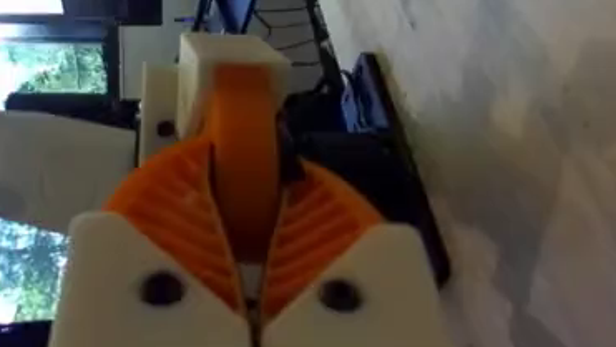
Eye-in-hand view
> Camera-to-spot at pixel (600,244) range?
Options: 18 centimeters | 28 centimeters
28 centimeters
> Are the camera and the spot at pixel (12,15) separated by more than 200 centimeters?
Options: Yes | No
Yes
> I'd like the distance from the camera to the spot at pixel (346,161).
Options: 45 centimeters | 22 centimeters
45 centimeters
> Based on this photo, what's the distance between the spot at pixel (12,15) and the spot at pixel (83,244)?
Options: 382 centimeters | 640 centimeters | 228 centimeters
382 centimeters
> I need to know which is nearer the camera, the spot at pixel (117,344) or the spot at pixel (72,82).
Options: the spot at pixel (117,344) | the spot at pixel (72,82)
the spot at pixel (117,344)
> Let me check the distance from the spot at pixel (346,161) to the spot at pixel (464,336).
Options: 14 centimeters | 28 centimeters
14 centimeters
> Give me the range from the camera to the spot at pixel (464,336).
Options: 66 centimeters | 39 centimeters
39 centimeters
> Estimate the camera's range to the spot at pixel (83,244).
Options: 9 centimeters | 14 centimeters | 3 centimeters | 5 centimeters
14 centimeters
